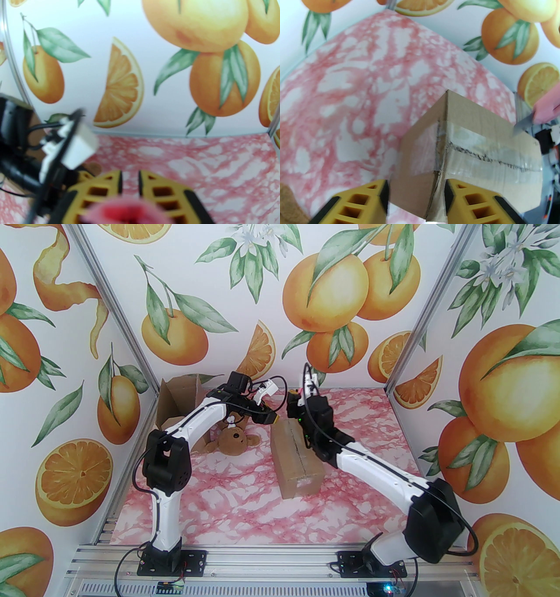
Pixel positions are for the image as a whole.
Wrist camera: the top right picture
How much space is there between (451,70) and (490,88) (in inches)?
7.17

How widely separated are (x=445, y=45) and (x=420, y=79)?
0.789 feet

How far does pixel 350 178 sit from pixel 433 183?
17.6 centimetres

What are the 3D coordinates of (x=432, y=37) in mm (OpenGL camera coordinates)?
(63, 284, -504)

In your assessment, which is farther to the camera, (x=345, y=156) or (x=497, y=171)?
(x=345, y=156)

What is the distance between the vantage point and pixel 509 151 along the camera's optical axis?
5.82 inches

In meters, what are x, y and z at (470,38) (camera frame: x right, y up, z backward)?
(0.230, 0.313, -0.537)

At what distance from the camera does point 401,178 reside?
0.19 meters

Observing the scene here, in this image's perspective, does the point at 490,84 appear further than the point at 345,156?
Yes

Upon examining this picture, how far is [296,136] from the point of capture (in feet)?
0.66

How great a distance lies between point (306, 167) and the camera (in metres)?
0.19

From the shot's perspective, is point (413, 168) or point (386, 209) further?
point (413, 168)

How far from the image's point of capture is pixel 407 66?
38.2cm

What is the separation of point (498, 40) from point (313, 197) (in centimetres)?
75.4

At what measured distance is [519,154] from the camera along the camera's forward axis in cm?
15.4

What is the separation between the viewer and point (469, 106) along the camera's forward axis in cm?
15.8

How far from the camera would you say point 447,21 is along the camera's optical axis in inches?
20.30

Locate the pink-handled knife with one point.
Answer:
(531,119)
